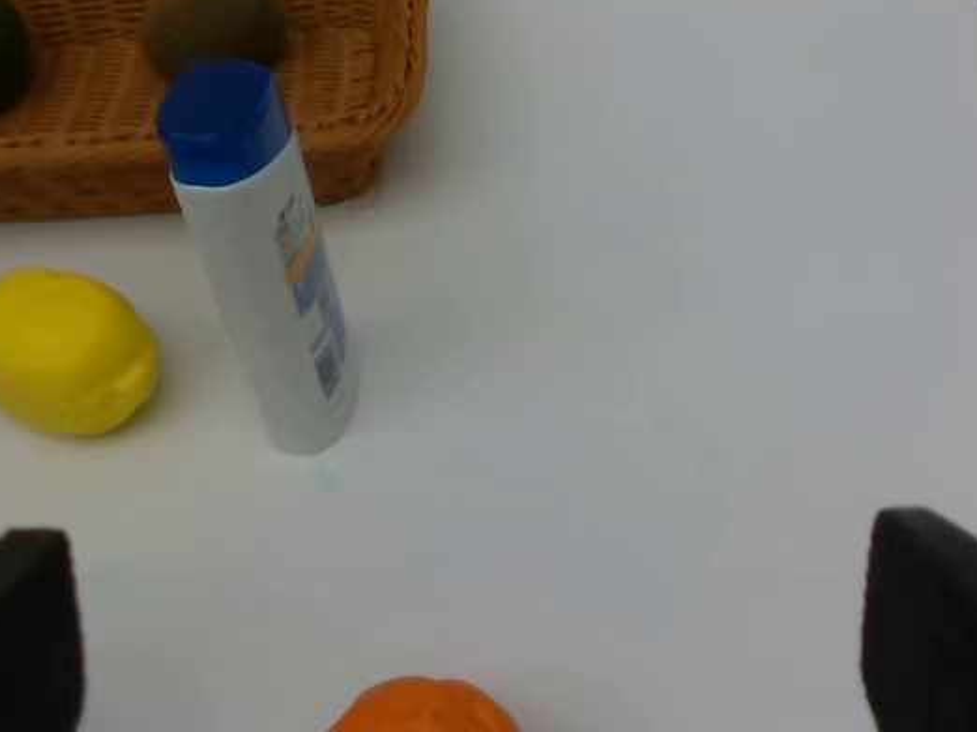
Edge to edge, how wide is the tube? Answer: Around 42 mm.
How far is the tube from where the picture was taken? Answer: Around 379 mm.
